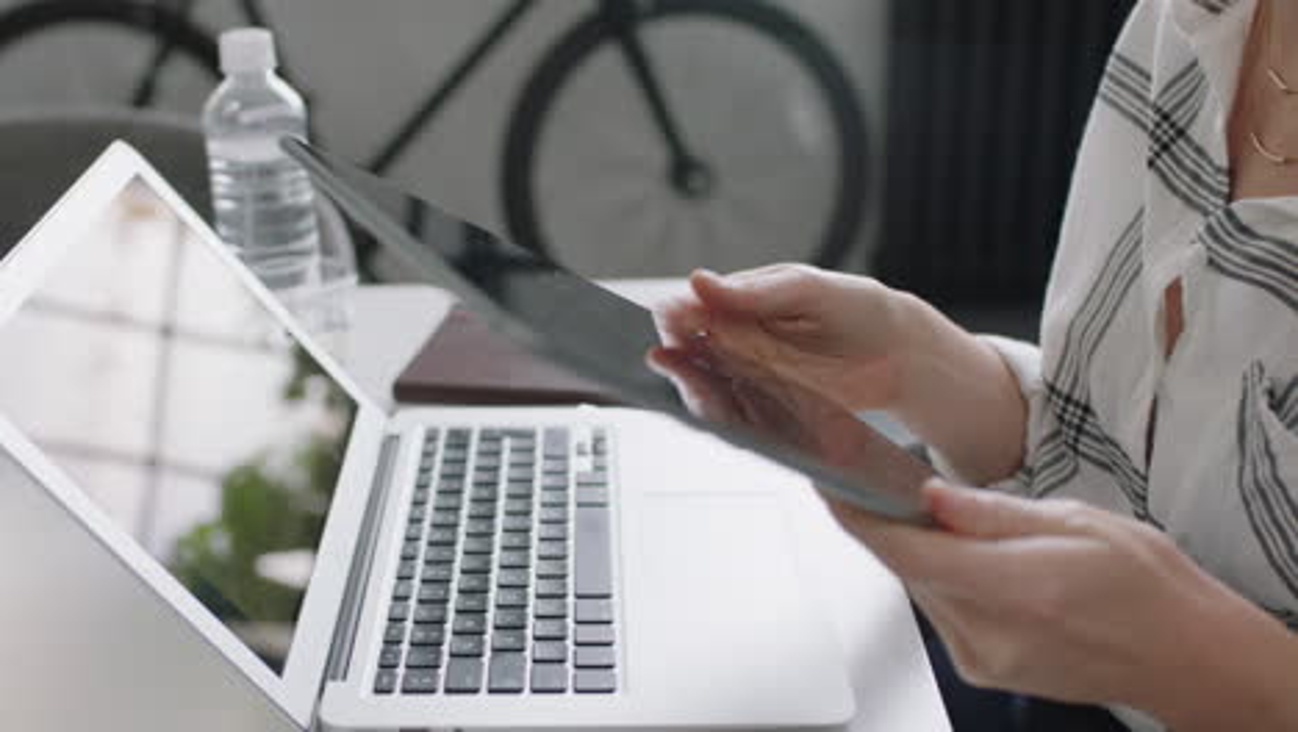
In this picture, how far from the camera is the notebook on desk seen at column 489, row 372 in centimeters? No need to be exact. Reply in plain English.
About 115 centimeters.
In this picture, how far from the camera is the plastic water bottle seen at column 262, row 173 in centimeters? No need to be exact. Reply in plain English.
About 140 centimeters.
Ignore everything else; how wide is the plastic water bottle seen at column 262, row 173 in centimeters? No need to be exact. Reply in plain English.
Something like 6 centimeters.
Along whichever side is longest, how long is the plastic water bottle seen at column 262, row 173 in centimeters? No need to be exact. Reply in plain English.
That's around 22 centimeters.
